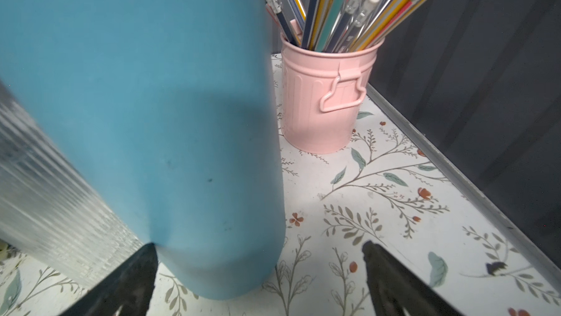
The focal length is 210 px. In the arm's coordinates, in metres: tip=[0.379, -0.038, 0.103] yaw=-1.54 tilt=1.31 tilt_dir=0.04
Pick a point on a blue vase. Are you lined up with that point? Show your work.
Blue vase: pixel (142, 108)
Where the gripper would land, going straight down: (270, 307)
Offset right in the picture ≈ -0.027 m
Offset up in the picture ≈ 0.004 m
Picture right, in the arm's axes = (cos(yaw), sin(yaw)) = (cos(-1.54), sin(-1.54)) = (0.031, -1.000)
Picture up, in the arm's axes = (-sin(yaw), cos(yaw)) = (1.000, 0.031)
Move = offset right * picture right + offset up * picture up = -0.027 * (0.031, -1.000) + 0.004 * (1.000, 0.031) = (0.003, 0.027) m
Goal = tip + move = (0.379, -0.038) + (0.003, 0.027) = (0.382, -0.011) m
Distance to move = sqrt(0.003^2 + 0.027^2) = 0.027 m
Lined up (within 0.02 m)? 0.027 >= 0.02, so no
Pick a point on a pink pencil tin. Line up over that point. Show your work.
Pink pencil tin: pixel (326, 95)
Where the gripper would land, going straight down: (270, 307)
Offset right in the picture ≈ 0.054 m
Offset up in the picture ≈ 0.126 m
Picture right, in the arm's axes = (cos(yaw), sin(yaw)) = (cos(-1.54), sin(-1.54)) = (0.031, -1.000)
Picture up, in the arm's axes = (-sin(yaw), cos(yaw)) = (1.000, 0.031)
Move = offset right * picture right + offset up * picture up = 0.054 * (0.031, -1.000) + 0.126 * (1.000, 0.031) = (0.128, -0.050) m
Goal = tip + move = (0.379, -0.038) + (0.128, -0.050) = (0.507, -0.088) m
Distance to move = sqrt(0.128^2 + (-0.050)^2) = 0.137 m
Lined up before the move (within 0.02 m)? 0.137 >= 0.02, so no
